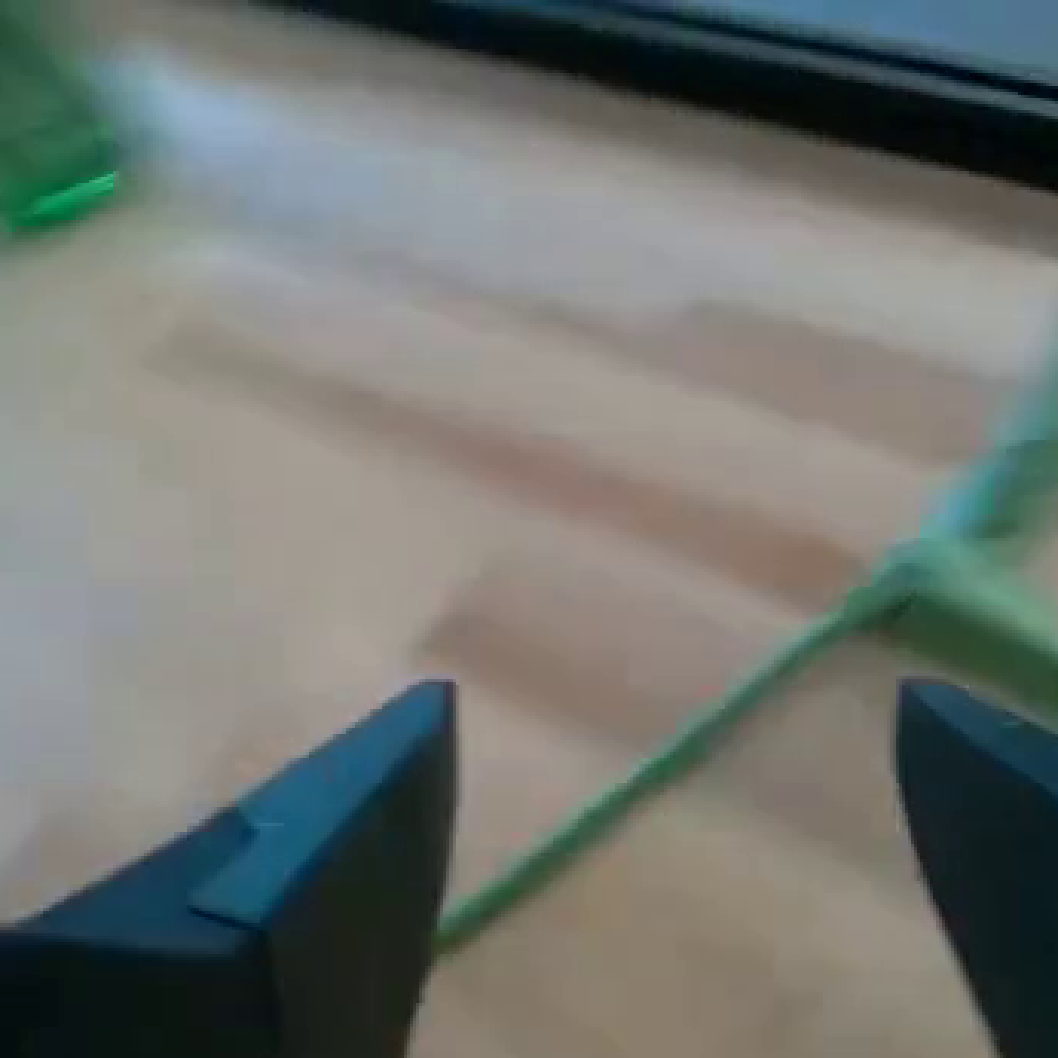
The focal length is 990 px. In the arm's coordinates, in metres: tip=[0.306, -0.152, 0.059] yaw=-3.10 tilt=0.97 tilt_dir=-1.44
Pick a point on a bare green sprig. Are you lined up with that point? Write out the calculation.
Bare green sprig: pixel (668, 750)
Going straight down, the gripper lands at: (709, 901)
Gap right in the picture: about -0.006 m
Gap up in the picture: about 0.027 m
Picture right, in the arm's axes = (cos(yaw), sin(yaw)) = (cos(-3.10), sin(-3.10)) = (-0.999, -0.042)
Picture up, in the arm's axes = (-sin(yaw), cos(yaw)) = (0.042, -0.999)
Move = gap right * picture right + gap up * picture up = -0.006 * (-0.999, -0.042) + 0.027 * (0.042, -0.999) = (0.007, -0.027) m
Goal = tip + move = (0.306, -0.152) + (0.007, -0.027) = (0.313, -0.179) m
Length of the move = sqrt(0.007^2 + (-0.027)^2) = 0.028 m
Lined up (within 0.02 m)? 0.028 >= 0.02, so no
